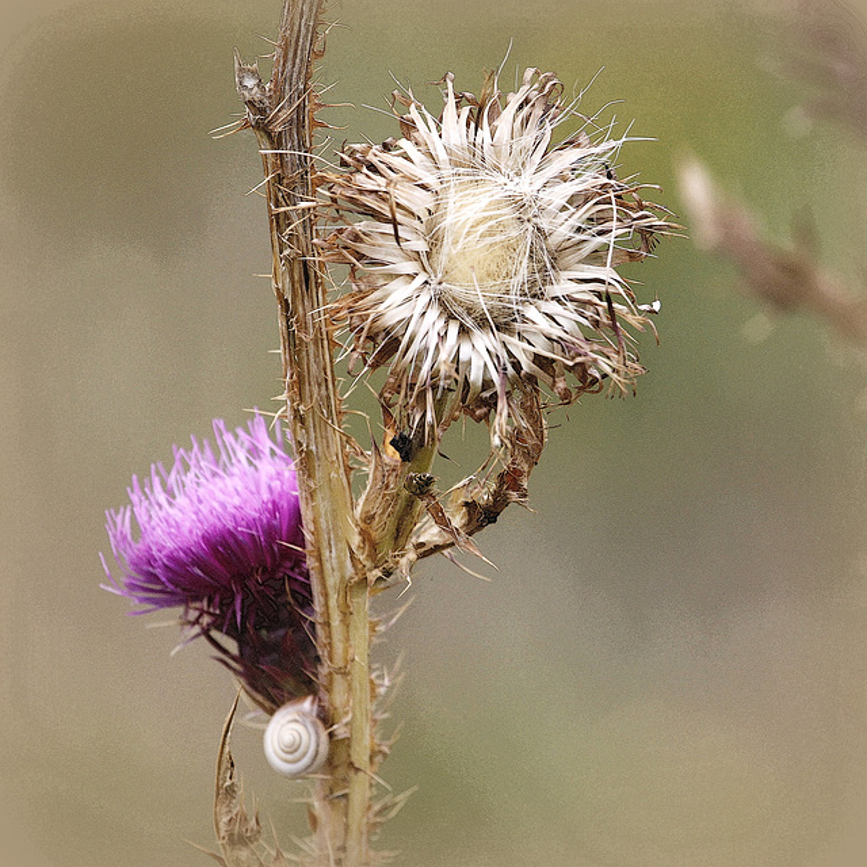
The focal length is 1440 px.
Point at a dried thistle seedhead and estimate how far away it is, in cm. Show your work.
Pixel: (488, 256)
Edges: (488, 77), (496, 443)
Apparent size = √((496 − 488)² + (443 − 77)²) = 366 px
Physical size ≈ 4.6 cm
Depth = focal length × physical size / apparent size = 1440 × 4.6 / 366 = 18.1 cm
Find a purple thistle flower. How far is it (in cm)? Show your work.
Pixel: (225, 557)
Edges: (182, 449), (285, 701)
Apparent size = √((285 − 182)² + (701 − 449)²) = 272 px
Physical size ≈ 4.1 cm
Depth = focal length × physical size / apparent size = 1440 × 4.1 / 272 = 21.7 cm
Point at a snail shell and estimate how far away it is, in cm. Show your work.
Pixel: (295, 738)
Edges: (293, 776), (300, 699)
Apparent size = √((300 − 293)² + (776 − 699)²) = 77 px
Physical size ≈ 1.0 cm
Depth = focal length × physical size / apparent size = 1440 × 1.0 / 77 = 18.7 cm
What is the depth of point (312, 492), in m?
0.19
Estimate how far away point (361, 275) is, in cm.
18.2
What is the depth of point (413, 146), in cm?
18.3
